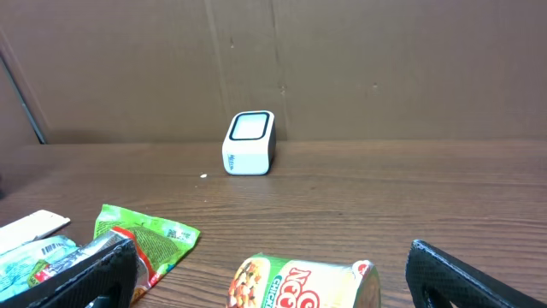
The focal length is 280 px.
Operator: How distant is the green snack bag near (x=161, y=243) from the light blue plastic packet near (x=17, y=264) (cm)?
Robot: 17.2 centimeters
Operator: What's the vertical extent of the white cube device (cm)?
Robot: 8.7 centimeters
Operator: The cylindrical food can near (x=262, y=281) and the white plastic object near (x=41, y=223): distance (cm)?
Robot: 42.5 centimeters
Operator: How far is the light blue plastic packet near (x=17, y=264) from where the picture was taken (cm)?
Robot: 33.4 centimeters
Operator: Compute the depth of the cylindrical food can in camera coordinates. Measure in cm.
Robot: 22.1 centimeters
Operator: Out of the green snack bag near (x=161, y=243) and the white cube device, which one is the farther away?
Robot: The white cube device
